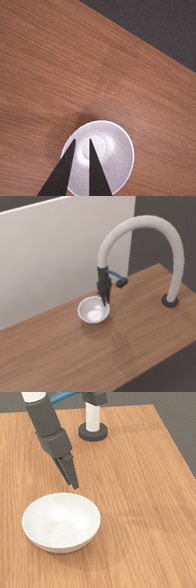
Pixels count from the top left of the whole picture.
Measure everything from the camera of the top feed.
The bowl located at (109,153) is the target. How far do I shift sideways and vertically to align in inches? right 2.5 in / down 3.7 in
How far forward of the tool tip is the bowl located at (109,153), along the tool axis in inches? approx. 3.1 in
